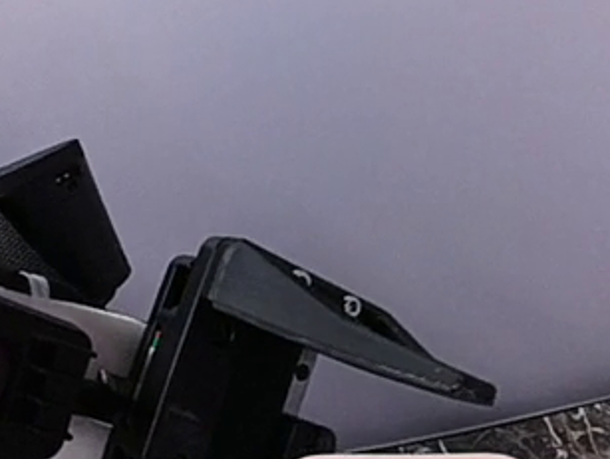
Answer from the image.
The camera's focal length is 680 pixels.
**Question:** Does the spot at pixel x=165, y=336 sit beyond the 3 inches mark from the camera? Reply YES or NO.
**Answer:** YES

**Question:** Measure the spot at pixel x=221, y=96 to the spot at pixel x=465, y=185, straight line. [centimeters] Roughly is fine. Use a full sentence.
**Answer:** Going straight from the spot at pixel x=221, y=96 to the spot at pixel x=465, y=185 covers 24 centimeters.

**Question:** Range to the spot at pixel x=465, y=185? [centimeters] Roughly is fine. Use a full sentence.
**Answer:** The spot at pixel x=465, y=185 is at a depth of 61 centimeters.

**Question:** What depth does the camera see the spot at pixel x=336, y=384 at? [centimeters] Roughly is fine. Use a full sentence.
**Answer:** The distance from the camera to the spot at pixel x=336, y=384 is 65 centimeters.

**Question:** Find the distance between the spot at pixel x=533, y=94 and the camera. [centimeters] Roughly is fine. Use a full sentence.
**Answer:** The z-distance from the camera to the spot at pixel x=533, y=94 is 59 centimeters.

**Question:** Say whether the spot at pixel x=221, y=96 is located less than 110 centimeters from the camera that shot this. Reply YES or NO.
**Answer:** YES

